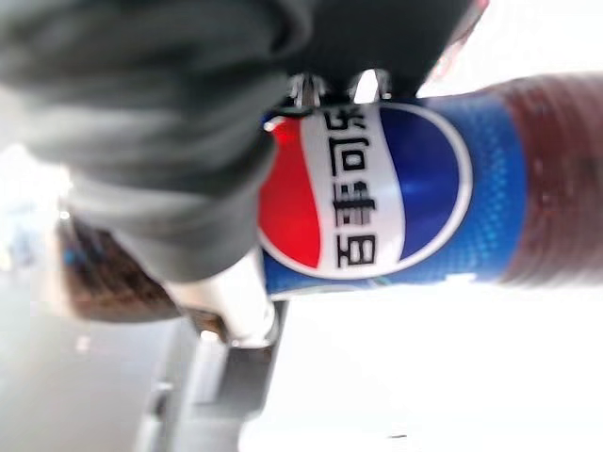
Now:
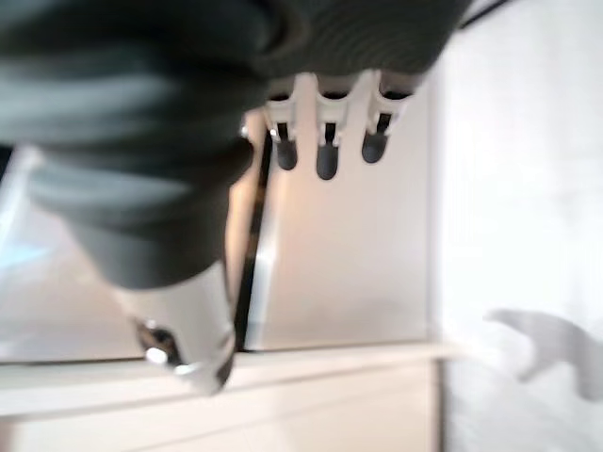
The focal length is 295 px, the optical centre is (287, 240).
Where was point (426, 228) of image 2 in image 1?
out of view
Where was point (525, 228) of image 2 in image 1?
out of view
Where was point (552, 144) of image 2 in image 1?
out of view
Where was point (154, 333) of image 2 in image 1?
on the gripper
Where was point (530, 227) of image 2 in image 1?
out of view
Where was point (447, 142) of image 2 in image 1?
out of view
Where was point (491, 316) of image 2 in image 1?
out of view
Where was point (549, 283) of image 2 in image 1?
out of view
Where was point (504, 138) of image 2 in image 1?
out of view
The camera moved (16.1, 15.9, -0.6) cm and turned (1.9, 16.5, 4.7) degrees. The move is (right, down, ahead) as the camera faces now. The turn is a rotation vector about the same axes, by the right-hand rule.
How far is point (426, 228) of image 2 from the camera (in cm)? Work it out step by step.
In image 1: out of view, so can't triangulate
Estimated depth ~ 79.9 cm
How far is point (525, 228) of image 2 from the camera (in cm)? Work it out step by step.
In image 1: out of view, so can't triangulate
Estimated depth ~ 65.5 cm
